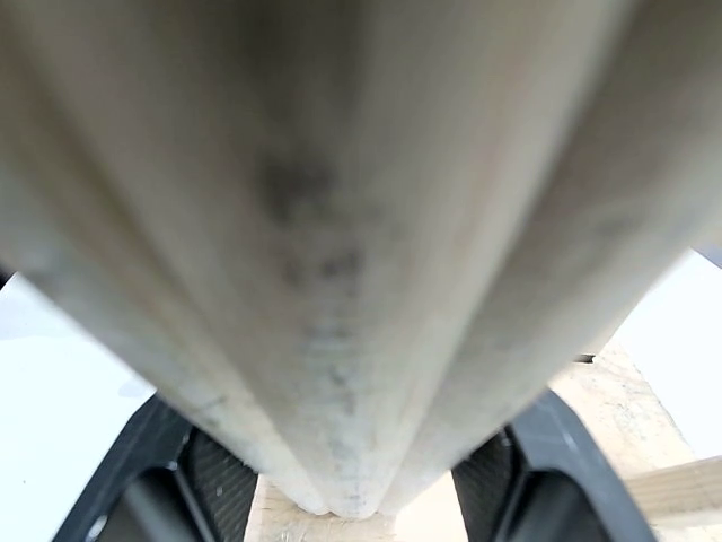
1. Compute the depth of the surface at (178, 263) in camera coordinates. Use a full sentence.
From the viewpoint of this photo, the surface at (178, 263) is 1.8 in away.
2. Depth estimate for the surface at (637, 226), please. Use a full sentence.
As far as I can tell, the surface at (637, 226) is 1.7 in from the camera.
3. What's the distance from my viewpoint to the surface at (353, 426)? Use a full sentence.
The camera sees the surface at (353, 426) at a depth of 2.4 in.
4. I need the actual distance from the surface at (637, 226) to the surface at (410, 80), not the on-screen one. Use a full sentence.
The surface at (637, 226) and the surface at (410, 80) are 1.3 in apart.
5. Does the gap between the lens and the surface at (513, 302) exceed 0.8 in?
yes
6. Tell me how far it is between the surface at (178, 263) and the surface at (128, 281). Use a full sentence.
A straight line from the surface at (178, 263) to the surface at (128, 281) would be 0.3 in long.
